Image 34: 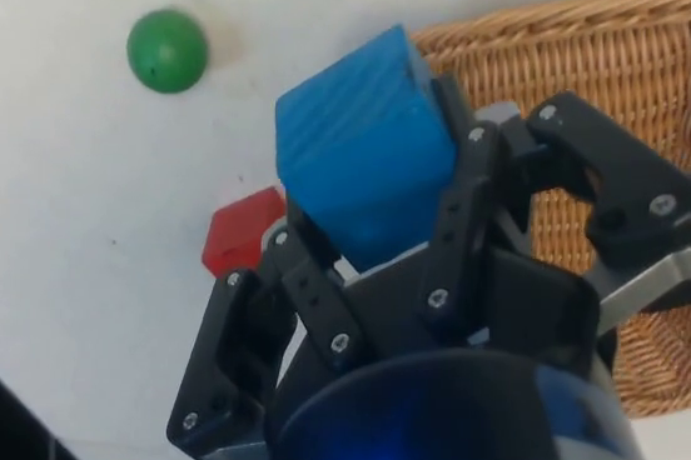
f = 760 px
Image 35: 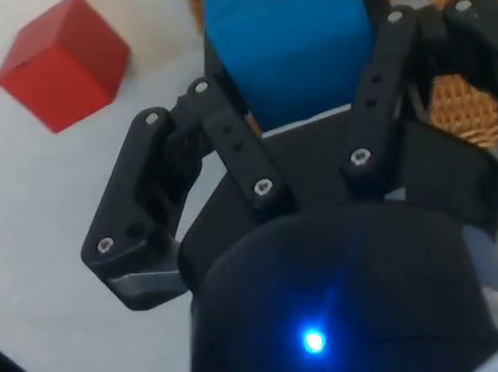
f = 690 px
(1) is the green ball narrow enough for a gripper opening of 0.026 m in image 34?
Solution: nope
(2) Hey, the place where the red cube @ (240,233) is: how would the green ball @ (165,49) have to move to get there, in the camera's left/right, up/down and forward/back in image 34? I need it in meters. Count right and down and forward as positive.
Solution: (0.034, 0.094, 0.079)
